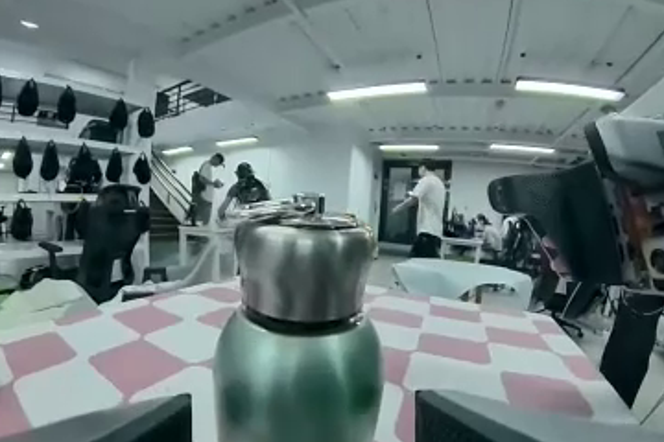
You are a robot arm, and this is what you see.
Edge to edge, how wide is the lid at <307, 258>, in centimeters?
4.4 centimeters
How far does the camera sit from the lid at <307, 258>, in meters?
0.084 meters
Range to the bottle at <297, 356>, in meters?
0.087 meters
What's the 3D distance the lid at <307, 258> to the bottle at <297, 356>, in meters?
0.032 meters
